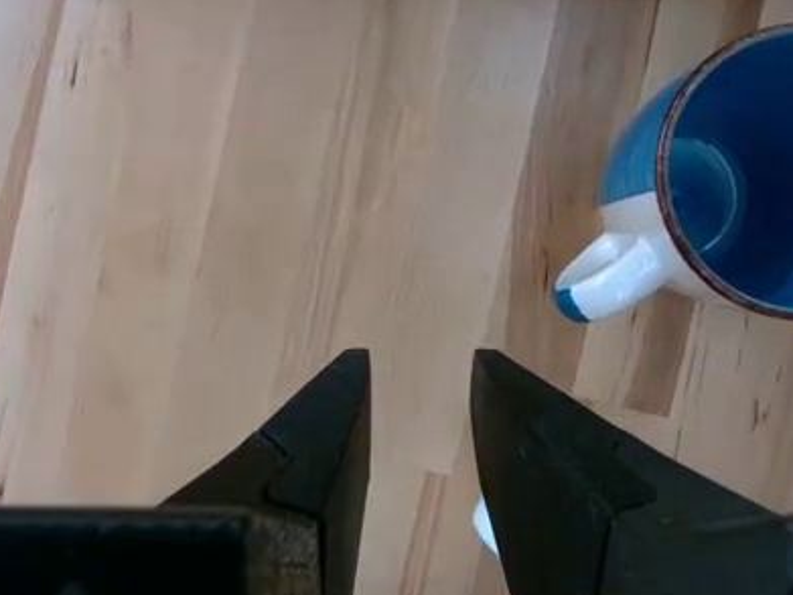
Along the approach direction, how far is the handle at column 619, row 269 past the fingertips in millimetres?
104 millimetres
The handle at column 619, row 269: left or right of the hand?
right
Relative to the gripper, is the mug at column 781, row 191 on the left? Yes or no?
no
